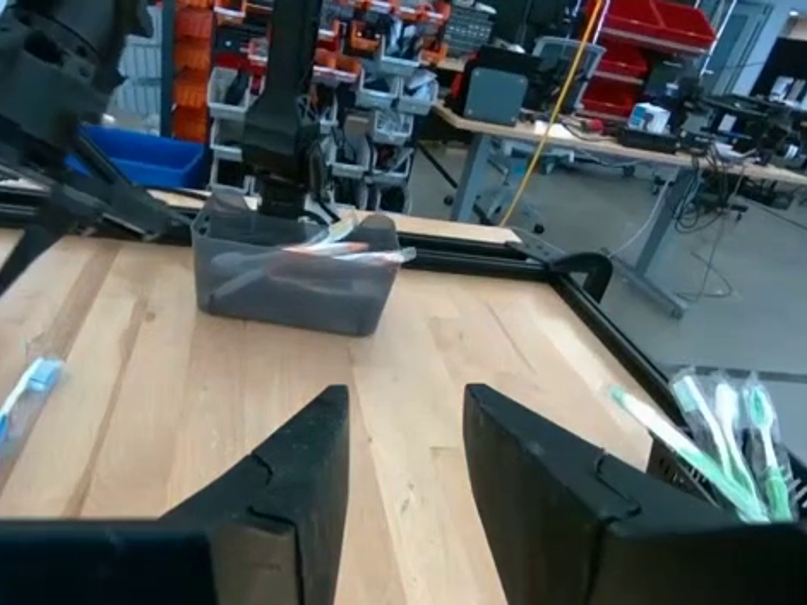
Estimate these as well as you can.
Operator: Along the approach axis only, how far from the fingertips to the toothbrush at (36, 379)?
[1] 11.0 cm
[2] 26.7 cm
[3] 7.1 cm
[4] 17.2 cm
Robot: 2
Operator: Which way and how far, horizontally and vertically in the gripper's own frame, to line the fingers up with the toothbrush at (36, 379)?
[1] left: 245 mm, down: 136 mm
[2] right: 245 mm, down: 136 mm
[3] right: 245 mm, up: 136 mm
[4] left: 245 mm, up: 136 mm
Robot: 1
